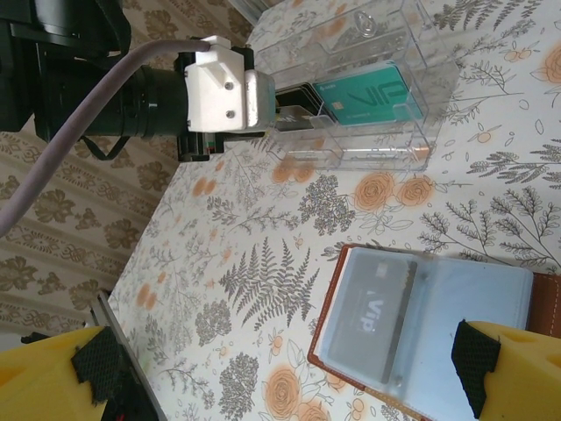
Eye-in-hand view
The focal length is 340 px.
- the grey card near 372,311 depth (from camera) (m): 0.250
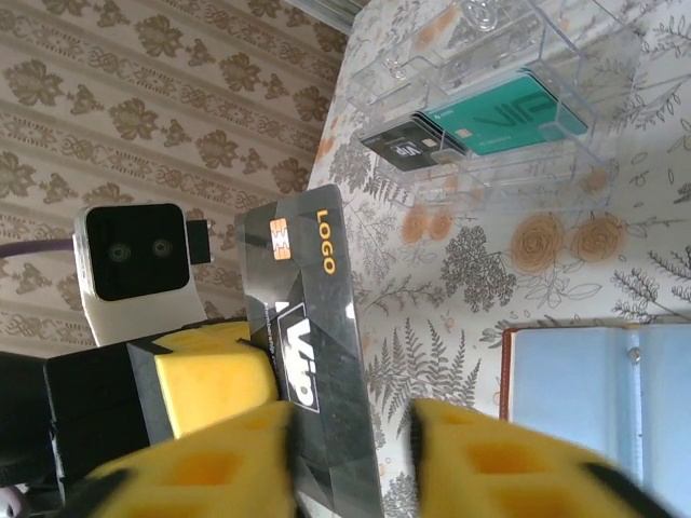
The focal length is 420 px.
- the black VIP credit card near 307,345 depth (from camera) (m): 0.110
